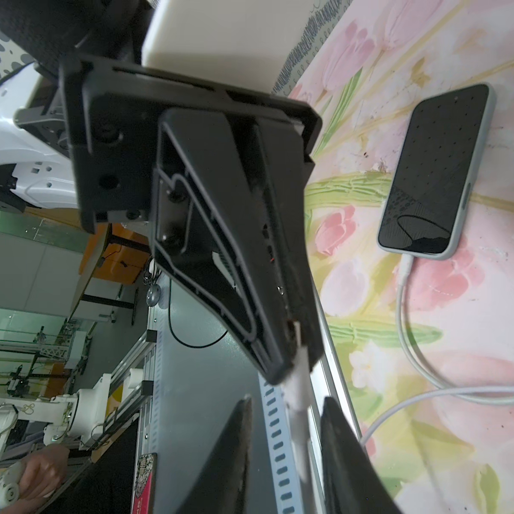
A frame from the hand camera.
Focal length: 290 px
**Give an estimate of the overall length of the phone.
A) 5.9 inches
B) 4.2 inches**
A) 5.9 inches

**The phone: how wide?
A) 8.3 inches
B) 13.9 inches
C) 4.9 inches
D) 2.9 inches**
D) 2.9 inches

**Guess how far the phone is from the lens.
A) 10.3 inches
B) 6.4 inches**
A) 10.3 inches

